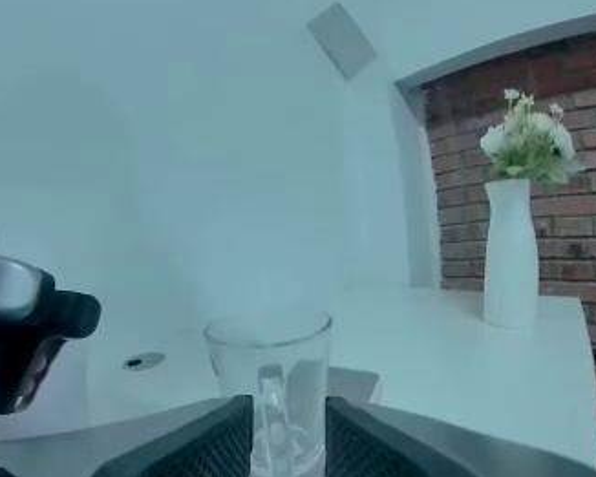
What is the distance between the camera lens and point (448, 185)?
85.2 centimetres

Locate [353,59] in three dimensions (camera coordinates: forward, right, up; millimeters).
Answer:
(818, 185, 586)

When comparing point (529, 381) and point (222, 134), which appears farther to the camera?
point (222, 134)

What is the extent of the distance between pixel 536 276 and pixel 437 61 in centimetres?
66.9

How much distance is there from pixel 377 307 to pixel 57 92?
0.784 m

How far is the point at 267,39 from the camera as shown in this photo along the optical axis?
68.9cm

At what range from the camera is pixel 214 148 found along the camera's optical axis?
1.904 ft

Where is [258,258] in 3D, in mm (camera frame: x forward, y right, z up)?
(640, -92, -47)

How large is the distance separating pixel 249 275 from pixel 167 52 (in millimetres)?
537

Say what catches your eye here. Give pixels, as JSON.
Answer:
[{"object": "cup", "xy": [271, 366]}]

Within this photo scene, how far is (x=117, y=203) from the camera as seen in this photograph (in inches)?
17.68

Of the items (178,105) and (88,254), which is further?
(178,105)

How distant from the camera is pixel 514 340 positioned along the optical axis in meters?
0.334

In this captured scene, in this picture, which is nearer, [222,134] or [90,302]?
[90,302]

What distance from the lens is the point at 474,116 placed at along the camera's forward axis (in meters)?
0.764

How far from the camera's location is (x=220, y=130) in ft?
1.936

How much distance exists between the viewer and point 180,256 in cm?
52.0

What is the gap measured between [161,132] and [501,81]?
0.945 meters
